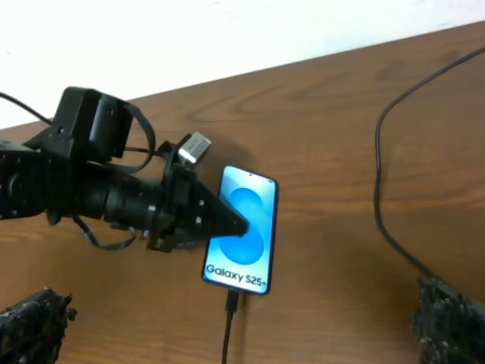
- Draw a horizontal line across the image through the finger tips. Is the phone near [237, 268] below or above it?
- Above
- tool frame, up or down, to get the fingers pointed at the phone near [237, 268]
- Down
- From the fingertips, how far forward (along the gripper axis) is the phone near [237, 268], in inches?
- Roughly 9.8in
